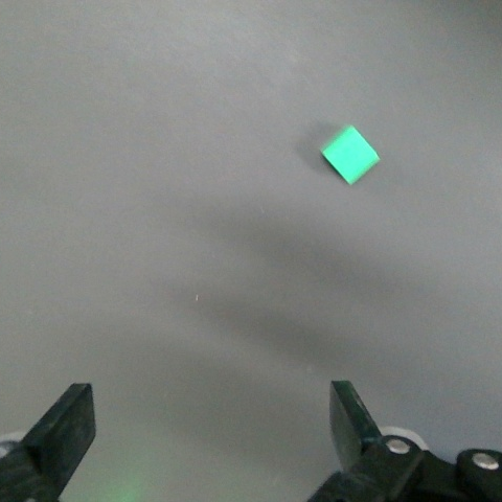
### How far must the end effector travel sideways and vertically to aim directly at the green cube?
12.0 cm to the right, then 14.0 cm up.

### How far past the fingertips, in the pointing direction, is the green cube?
24.5 cm.

